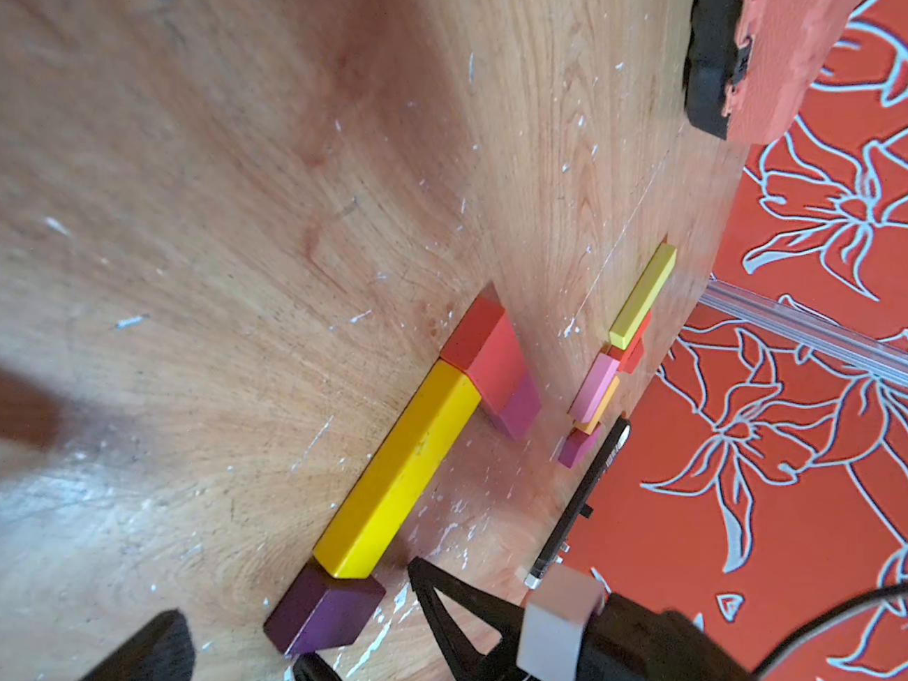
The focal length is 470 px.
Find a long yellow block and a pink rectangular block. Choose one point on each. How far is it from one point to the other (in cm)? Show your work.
Long yellow block: pixel (370, 516), depth: about 18.5 cm
Pink rectangular block: pixel (602, 371), depth: about 41.2 cm
Gap in the image plane: about 18.9 cm
Depth gap = 41.2 - 18.5 = 22.7 cm
Distance = sqrt(gap in the image plane^2 + depth gap^2) = sqrt(18.9^2 + 22.7^2) = 29.5 cm
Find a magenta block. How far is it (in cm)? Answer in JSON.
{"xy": [323, 612], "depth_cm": 18.5}
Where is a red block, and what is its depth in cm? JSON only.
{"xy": [481, 351], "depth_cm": 19.2}
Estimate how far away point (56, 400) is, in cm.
8.8
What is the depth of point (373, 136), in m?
0.119
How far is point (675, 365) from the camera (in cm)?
86.3
